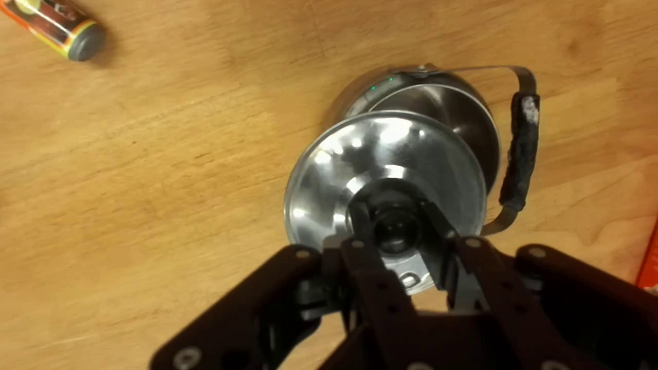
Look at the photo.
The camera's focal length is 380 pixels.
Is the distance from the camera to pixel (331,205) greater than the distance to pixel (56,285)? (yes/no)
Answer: no
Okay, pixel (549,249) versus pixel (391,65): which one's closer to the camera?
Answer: pixel (549,249)
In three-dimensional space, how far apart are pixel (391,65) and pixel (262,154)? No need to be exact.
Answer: about 5in
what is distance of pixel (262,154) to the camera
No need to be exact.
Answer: about 11in
